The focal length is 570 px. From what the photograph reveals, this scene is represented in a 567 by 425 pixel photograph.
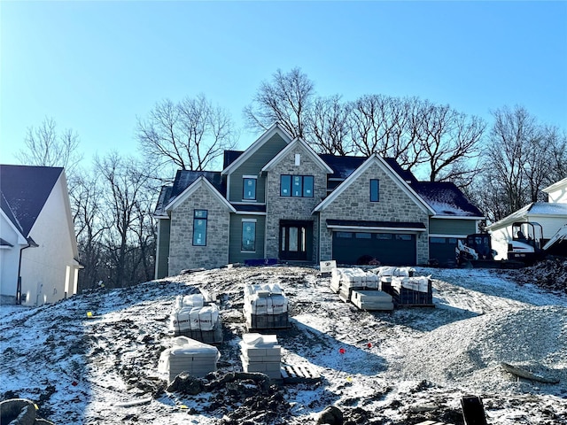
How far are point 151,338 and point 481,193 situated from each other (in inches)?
1553

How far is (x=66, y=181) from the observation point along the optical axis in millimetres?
28312

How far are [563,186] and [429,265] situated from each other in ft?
54.6

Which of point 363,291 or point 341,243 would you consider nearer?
point 363,291

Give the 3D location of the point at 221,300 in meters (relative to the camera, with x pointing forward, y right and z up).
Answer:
(16.31, -1.78, -2.54)

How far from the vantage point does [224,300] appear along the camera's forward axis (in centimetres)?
1631

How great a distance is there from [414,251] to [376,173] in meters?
4.10

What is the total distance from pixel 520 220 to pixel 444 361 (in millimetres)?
26259

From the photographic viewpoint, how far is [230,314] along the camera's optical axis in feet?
47.9

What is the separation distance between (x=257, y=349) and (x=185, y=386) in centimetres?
148

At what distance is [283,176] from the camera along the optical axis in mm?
27312

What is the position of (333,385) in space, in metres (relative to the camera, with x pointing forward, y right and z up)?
(9.46, 0.84, -2.90)

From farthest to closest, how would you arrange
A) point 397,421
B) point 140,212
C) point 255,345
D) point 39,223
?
point 140,212 > point 39,223 > point 255,345 > point 397,421

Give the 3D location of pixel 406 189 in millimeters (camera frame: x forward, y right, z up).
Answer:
(26750, 5801, 1110)

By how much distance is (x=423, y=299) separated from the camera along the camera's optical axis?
15.1 m

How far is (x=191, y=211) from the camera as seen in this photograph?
2622cm

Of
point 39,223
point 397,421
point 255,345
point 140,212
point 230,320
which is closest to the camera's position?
point 397,421

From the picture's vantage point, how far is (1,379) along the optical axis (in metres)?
10.0

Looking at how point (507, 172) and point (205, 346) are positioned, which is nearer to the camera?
point (205, 346)

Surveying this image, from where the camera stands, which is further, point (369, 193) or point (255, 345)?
point (369, 193)

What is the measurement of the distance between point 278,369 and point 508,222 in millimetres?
29088

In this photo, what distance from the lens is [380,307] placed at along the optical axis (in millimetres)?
14594

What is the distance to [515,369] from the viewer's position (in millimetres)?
9094
